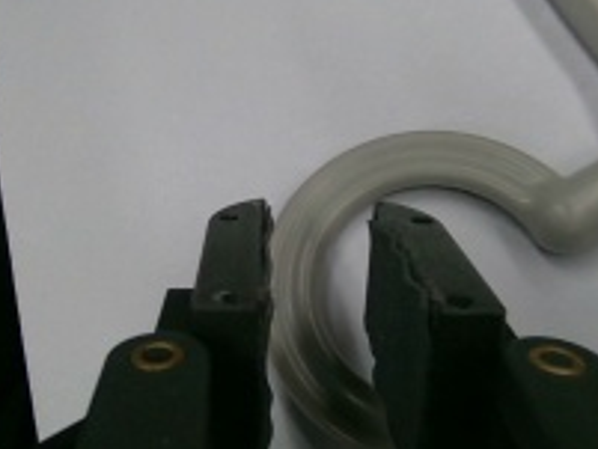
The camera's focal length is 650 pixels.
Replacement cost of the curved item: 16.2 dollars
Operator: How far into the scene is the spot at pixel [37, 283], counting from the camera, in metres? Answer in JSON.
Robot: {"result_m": 0.15}
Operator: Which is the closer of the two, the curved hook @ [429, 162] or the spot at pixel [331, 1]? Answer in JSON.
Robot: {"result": "curved hook @ [429, 162]"}
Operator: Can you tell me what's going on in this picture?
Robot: A dark two-fingered gripper is positioned around the curved part of a smooth grey hook-shaped object lying on a pale surface.
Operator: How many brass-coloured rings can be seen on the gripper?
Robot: There are two brass-coloured rings on the gripper.
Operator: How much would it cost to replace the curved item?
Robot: Replacing the curved item would cost 16.2 dollars.
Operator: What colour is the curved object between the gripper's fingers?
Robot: Grey, slightly greenish
